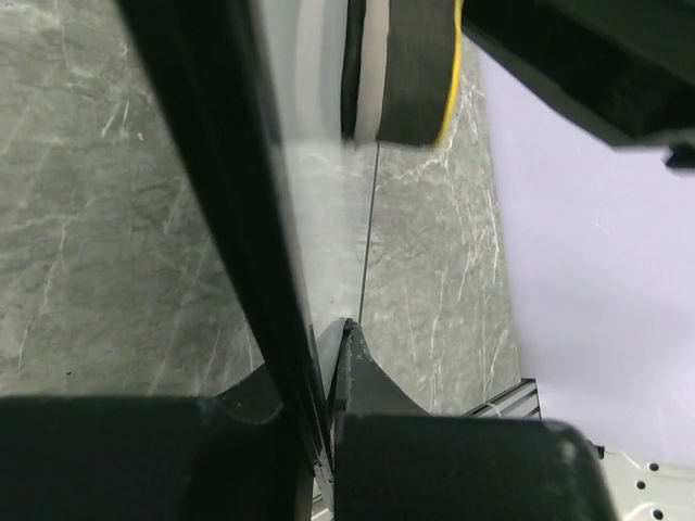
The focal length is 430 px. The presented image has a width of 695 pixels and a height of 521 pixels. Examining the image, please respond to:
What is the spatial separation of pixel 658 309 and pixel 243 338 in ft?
2.006

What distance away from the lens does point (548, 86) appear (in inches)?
3.94

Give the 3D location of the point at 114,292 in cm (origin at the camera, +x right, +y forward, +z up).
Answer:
(-12.8, 23.4, -1.6)

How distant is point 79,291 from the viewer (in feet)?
0.722

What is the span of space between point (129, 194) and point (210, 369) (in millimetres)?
118

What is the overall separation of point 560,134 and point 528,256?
20.9 centimetres

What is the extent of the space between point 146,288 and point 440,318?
35.1 cm

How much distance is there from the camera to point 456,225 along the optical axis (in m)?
0.574

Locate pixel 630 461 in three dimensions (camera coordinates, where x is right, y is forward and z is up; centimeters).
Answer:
(24.8, 36.5, -17.3)

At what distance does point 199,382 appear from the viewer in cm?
26.4

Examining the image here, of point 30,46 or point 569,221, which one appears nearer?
point 30,46

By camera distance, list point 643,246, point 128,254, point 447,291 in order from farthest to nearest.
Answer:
point 643,246 > point 447,291 > point 128,254

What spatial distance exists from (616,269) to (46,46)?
722mm

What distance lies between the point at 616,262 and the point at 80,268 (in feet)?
2.283

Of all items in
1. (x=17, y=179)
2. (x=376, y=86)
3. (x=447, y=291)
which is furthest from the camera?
(x=447, y=291)

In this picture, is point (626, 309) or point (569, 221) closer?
point (626, 309)

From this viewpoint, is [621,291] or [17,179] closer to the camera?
[17,179]

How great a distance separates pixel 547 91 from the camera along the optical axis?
103 millimetres

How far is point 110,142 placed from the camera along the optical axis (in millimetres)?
242

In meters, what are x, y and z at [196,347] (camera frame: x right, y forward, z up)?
(-0.094, 0.266, -0.053)

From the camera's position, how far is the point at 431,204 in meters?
0.529

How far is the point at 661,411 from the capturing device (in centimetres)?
60.8

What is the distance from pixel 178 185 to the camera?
0.889 ft
